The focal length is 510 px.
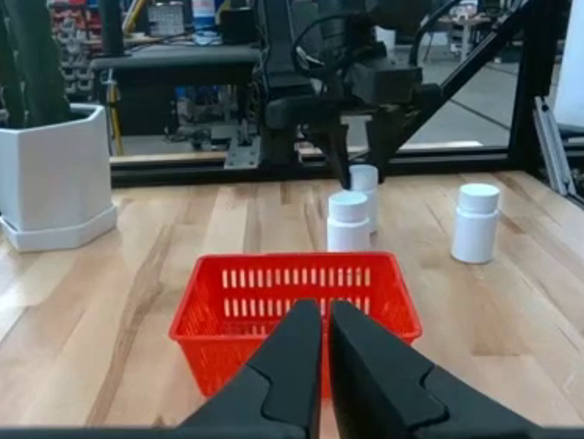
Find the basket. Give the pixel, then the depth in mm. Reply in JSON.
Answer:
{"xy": [268, 293], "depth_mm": 400}

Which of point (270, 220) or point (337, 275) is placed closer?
point (337, 275)

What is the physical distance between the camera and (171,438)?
0.034m

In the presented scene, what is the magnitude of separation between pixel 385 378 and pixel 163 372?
0.329 m

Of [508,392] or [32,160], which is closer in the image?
[508,392]

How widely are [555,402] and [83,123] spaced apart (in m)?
0.499

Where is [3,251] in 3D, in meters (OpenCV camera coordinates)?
(-0.322, 0.036, 0.554)

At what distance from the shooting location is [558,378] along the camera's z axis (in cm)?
35.5

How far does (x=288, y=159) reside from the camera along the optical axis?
761 millimetres

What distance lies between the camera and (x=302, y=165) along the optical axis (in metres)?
0.762

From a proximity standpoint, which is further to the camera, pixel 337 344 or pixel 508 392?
pixel 508 392

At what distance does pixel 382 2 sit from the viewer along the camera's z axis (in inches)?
16.26

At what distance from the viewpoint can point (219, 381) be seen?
12.82 inches

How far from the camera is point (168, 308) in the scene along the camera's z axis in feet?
1.467

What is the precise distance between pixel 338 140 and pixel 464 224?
5.82 inches

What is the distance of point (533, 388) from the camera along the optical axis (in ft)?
1.137

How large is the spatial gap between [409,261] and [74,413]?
339mm

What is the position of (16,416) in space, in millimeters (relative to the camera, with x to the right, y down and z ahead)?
(-184, 131, 327)
